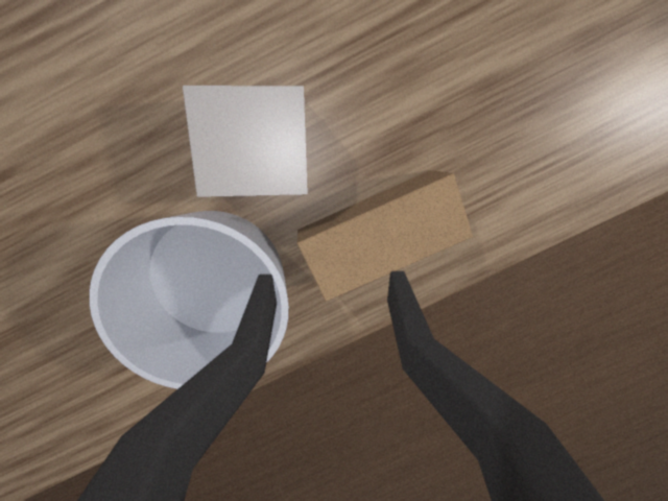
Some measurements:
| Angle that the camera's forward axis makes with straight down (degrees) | 18 |
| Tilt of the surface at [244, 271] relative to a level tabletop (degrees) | 0 |
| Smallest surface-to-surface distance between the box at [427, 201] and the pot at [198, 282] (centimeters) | 2 |
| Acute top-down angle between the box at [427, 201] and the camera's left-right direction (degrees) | 23 |
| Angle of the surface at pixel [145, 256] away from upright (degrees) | 6 |
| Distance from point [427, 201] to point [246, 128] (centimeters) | 13 |
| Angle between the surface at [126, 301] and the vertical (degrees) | 6 |
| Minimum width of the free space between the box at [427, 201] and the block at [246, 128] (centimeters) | 3 |
